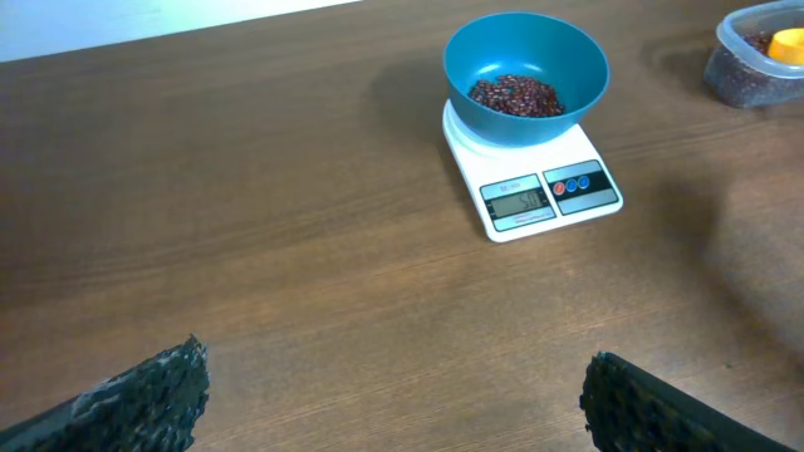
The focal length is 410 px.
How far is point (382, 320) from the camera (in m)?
0.388
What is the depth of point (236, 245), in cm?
43.1
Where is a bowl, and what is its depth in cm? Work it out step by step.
Location: (518, 43)
Edges: (450, 90), (607, 62)
Size in pixels = √((607 - 450)² + (90 - 62)²) = 159 px
Actual size ≈ 16.9 cm
Distance = focal length × actual size / size in pixels = 410 × 16.9 / 159 = 43.6 cm
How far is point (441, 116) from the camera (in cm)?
52.1
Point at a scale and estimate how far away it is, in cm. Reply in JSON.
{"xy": [543, 187], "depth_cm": 43.9}
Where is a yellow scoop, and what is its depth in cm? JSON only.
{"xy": [785, 37], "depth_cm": 50.8}
